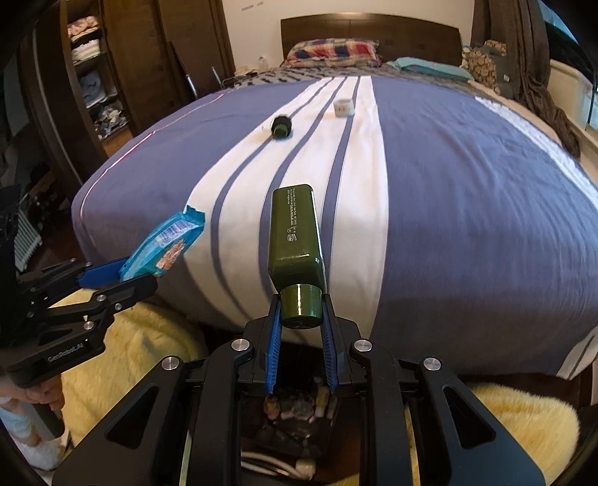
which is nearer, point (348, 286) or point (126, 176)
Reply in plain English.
Of the two, point (348, 286) and point (126, 176), the one nearest the camera is point (348, 286).

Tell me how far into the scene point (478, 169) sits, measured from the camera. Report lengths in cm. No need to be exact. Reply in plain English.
The distance between the lens and point (478, 169) is 18 centimetres.

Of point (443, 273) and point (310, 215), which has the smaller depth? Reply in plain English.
Measured from the camera, the closer of point (443, 273) and point (310, 215) is point (310, 215).

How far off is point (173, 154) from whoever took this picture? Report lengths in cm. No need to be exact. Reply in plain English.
Point (173, 154) appears at a camera distance of 34 centimetres.

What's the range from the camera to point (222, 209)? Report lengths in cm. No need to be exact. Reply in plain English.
The camera is separated from point (222, 209) by 21 centimetres.

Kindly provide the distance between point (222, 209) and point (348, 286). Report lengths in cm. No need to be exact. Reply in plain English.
Point (348, 286) lies at a distance from point (222, 209) of about 13 centimetres.

